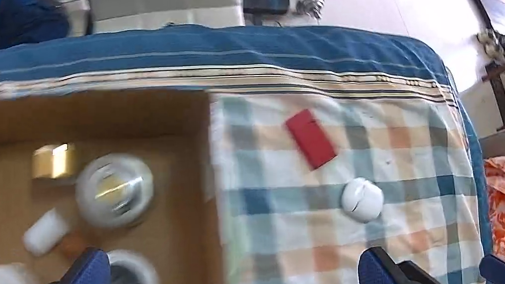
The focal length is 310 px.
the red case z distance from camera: 35.1 centimetres
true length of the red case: 6.8 centimetres
